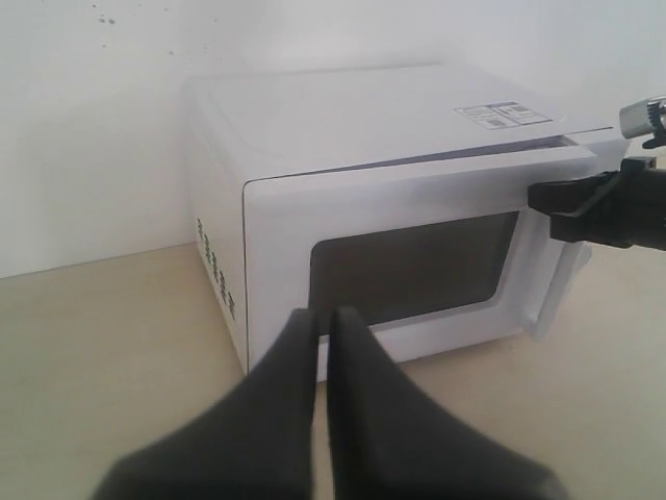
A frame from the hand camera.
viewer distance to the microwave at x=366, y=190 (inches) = 17.1
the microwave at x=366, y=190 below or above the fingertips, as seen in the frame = above
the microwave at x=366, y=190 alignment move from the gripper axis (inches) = right: 1.1 / down: 2.0
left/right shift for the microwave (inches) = right: 1.1
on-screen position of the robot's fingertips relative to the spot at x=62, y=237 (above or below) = below
